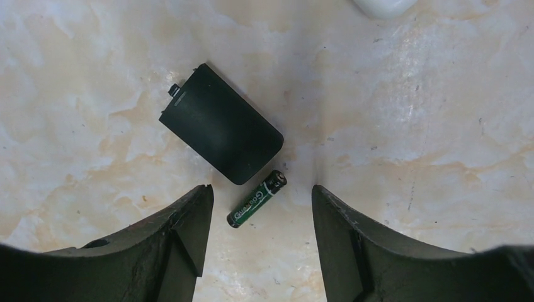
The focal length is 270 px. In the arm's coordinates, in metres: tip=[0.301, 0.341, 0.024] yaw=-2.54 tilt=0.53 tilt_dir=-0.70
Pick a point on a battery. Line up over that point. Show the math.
Battery: pixel (257, 199)
Where the gripper would land: (259, 190)
Offset right in the picture ~ -0.002 m
Offset up in the picture ~ -0.006 m
Picture right, in the arm's axes = (cos(yaw), sin(yaw)) = (cos(-2.54), sin(-2.54)) = (-0.824, -0.566)
Picture up, in the arm's axes = (-sin(yaw), cos(yaw)) = (0.566, -0.824)
Move = offset right * picture right + offset up * picture up = -0.002 * (-0.824, -0.566) + (-0.006) * (0.566, -0.824) = (-0.002, 0.006) m
Target = tip + move = (0.301, 0.341) + (-0.002, 0.006) = (0.299, 0.347) m
Length of the move = sqrt((-0.002)**2 + 0.006**2) = 0.006 m
Lined up to begin with (within 0.02 m)? 0.006 < 0.02, so yes
